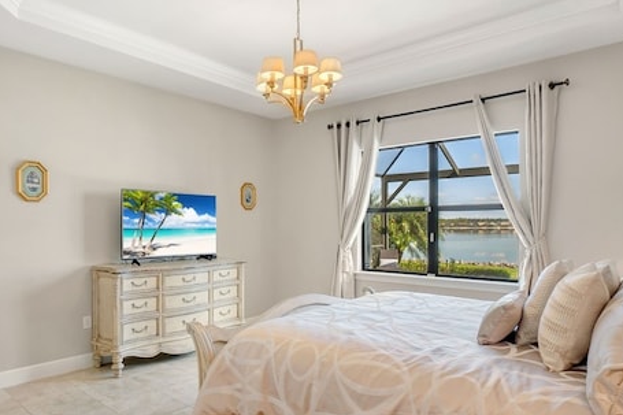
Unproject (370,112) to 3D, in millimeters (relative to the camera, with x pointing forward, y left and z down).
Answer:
(5159, -670, -1091)

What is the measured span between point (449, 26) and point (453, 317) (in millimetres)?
2503

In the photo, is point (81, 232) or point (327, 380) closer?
point (327, 380)

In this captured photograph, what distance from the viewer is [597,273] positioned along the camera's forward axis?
179cm

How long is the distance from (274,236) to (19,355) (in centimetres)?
328

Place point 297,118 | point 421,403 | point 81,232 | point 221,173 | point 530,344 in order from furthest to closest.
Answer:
point 221,173 → point 81,232 → point 297,118 → point 530,344 → point 421,403

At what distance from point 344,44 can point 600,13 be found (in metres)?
1.95

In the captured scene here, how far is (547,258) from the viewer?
3.95 meters

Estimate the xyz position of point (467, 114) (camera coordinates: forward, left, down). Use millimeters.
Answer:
(4504, -1547, -923)

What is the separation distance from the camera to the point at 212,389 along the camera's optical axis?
2.18m

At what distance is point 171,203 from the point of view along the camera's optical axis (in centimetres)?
445

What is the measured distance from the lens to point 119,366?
12.1ft

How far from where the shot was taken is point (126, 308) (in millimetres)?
3785

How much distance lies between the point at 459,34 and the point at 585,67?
1083 millimetres

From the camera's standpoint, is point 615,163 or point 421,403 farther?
point 615,163

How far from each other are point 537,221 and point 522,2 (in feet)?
5.92

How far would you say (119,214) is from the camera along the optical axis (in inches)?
167

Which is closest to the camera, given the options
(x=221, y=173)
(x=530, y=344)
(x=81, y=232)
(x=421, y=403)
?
(x=421, y=403)

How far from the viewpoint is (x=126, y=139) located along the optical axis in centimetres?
435

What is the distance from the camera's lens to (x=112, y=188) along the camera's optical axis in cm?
421

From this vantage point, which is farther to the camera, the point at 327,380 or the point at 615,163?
the point at 615,163

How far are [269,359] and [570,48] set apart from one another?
3618mm

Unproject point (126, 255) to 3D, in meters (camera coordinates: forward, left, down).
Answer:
(4.07, 1.79, 0.47)
